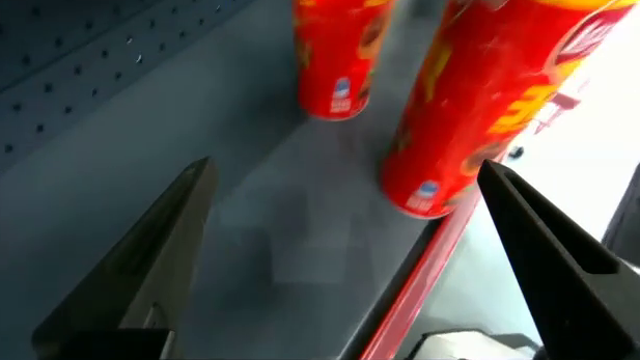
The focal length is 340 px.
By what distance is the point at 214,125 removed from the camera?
289 mm

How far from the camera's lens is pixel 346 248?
0.770 feet

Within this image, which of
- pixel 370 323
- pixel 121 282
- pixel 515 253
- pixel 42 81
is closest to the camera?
pixel 121 282

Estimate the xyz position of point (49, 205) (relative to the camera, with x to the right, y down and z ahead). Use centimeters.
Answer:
(-19.8, 1.9, 24.8)

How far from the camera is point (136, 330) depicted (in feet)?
0.21

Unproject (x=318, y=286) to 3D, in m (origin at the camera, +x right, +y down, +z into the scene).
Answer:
(-0.001, 0.070, 0.221)

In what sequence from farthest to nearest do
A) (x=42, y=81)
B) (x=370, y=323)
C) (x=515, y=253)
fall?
(x=42, y=81)
(x=370, y=323)
(x=515, y=253)

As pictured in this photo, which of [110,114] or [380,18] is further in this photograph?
[110,114]

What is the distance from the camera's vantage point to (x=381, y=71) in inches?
12.78

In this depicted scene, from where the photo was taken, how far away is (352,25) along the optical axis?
0.23 meters

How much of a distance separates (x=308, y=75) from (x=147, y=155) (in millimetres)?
144

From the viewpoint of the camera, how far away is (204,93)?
308 millimetres

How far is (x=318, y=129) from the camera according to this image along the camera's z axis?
28.8 cm

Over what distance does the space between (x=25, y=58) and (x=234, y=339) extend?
0.24 m

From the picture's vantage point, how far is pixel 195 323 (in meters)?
0.21

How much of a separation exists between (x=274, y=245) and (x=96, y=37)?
0.22m

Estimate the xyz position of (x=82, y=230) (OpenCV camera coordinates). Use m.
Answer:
(-0.167, 0.036, 0.238)

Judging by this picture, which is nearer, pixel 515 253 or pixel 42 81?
pixel 515 253

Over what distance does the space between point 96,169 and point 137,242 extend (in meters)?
0.22

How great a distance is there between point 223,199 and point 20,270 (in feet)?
0.45

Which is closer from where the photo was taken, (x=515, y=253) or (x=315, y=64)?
(x=515, y=253)

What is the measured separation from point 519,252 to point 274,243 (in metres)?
0.17

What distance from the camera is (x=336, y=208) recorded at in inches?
9.87
